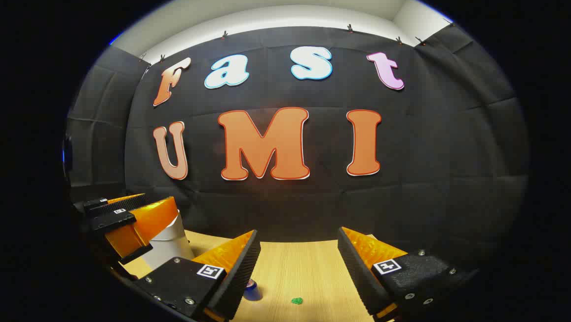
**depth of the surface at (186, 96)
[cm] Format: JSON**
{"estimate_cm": 61}

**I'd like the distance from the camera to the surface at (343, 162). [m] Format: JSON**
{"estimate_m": 0.58}

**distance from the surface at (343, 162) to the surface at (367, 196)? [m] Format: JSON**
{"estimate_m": 0.20}

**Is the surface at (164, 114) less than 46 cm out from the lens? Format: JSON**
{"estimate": false}

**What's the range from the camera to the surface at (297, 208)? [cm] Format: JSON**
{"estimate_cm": 61}

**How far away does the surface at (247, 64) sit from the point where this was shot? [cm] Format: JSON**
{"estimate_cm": 58}

